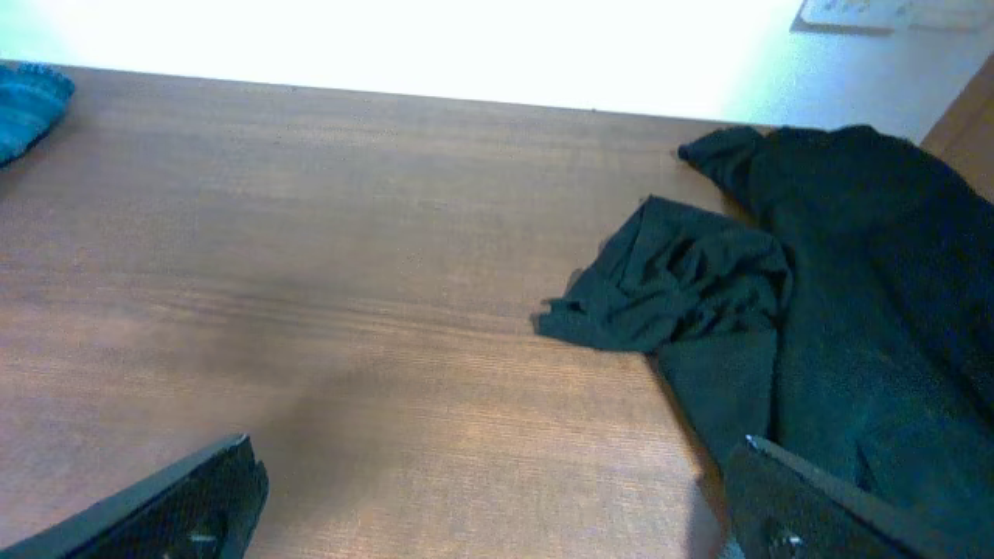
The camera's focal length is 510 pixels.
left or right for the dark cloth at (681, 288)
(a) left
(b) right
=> (b) right
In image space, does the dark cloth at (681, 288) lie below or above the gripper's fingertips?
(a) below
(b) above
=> (b) above
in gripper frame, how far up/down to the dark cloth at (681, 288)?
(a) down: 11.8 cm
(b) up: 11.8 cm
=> (a) down: 11.8 cm
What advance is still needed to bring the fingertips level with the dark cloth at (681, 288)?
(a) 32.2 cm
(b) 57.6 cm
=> (a) 32.2 cm
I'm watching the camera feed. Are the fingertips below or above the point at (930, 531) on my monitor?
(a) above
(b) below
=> (a) above
